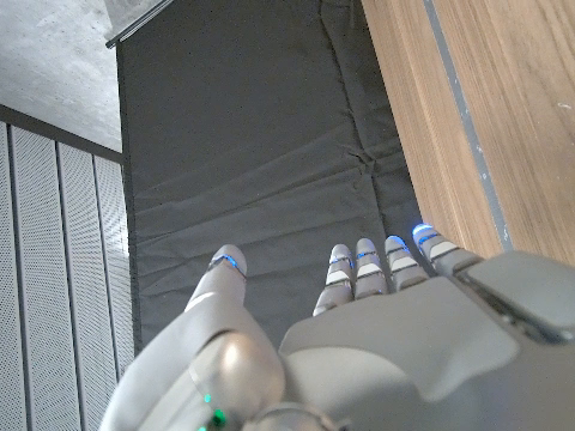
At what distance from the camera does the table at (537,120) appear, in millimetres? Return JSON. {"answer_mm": 160}
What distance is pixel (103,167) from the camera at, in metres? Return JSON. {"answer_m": 1.782}
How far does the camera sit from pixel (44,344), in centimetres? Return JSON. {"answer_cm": 123.5}
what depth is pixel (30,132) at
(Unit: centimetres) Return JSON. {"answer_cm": 146.6}
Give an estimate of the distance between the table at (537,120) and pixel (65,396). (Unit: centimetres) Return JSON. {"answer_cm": 179.4}
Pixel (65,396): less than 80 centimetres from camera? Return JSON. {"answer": false}
